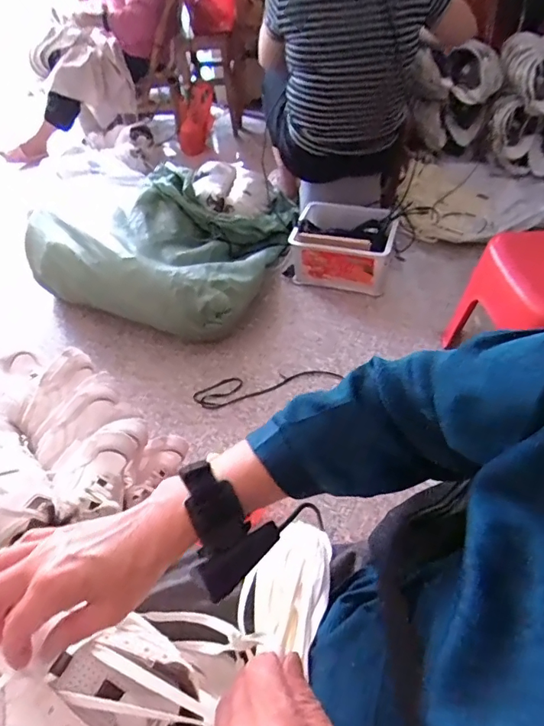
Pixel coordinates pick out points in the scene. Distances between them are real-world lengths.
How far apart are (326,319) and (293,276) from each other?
0.669ft

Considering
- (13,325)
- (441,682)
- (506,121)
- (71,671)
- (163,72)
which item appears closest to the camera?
(441,682)

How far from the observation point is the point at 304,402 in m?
0.37

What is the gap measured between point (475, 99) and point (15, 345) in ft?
6.16

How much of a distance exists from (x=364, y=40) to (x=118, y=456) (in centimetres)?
115.1

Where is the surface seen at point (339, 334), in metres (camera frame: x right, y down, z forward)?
(0.188, -0.079, 1.298)

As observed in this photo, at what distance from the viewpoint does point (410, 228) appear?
1591 millimetres

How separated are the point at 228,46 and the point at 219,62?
0.13 metres

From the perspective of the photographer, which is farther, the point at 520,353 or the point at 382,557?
the point at 382,557

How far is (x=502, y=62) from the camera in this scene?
174.0cm

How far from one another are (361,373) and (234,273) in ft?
3.16

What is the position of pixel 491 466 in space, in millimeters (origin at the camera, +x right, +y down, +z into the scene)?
(138, 65, 294)

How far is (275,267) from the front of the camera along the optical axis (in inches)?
57.09

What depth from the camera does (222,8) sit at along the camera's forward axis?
7.615 feet

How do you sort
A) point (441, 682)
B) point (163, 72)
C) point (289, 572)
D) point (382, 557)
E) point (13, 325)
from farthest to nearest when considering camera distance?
1. point (163, 72)
2. point (13, 325)
3. point (289, 572)
4. point (382, 557)
5. point (441, 682)

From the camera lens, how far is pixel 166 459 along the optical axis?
98.5 centimetres

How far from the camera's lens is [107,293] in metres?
1.24

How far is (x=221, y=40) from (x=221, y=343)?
173.1cm

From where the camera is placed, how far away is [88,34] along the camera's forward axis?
6.496 feet

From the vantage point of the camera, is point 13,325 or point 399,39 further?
point 13,325

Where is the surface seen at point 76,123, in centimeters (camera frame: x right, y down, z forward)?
(-90.5, -110.6, 216.2)

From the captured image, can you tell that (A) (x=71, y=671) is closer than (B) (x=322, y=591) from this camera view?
Yes

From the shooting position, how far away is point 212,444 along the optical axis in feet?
3.53
